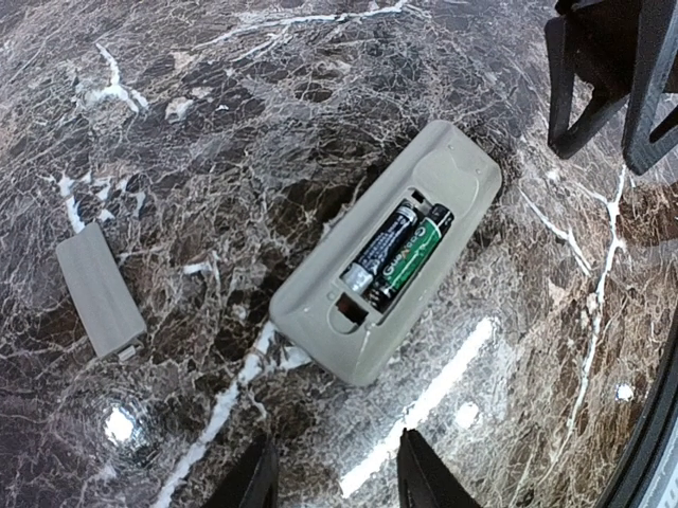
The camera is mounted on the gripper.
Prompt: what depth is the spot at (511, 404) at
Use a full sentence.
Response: The distance between the camera and the spot at (511, 404) comes out to 0.153m.

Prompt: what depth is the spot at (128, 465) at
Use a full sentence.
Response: The distance between the camera and the spot at (128, 465) comes out to 0.113m.

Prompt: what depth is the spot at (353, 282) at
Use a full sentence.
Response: The distance between the camera and the spot at (353, 282) comes out to 0.132m.

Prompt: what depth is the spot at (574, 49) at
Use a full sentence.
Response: The distance between the camera and the spot at (574, 49) comes out to 0.143m.

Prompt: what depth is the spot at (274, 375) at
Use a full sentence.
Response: The distance between the camera and the spot at (274, 375) comes out to 0.136m.

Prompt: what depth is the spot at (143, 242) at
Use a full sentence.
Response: The distance between the camera and the spot at (143, 242) comes out to 0.139m.

